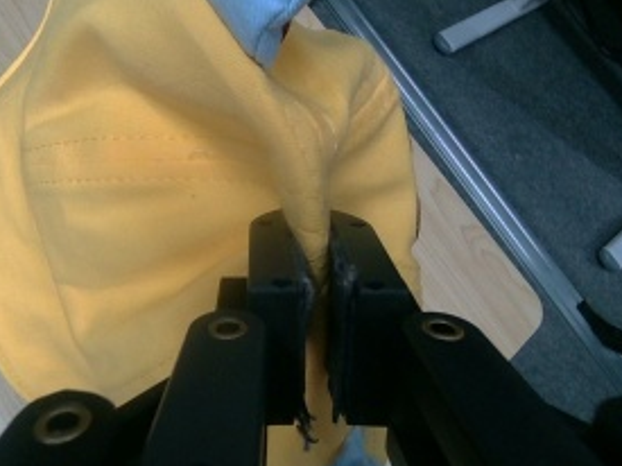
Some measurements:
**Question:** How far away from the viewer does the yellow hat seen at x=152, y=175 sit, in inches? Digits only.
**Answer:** 4.9

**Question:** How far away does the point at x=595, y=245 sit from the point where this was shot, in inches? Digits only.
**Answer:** 56.3

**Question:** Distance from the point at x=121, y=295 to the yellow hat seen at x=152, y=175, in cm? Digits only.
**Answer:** 4.0

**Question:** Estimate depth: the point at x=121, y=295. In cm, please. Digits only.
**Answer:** 14.0

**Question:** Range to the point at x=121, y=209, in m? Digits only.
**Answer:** 0.129

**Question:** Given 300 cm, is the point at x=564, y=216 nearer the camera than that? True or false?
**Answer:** True.

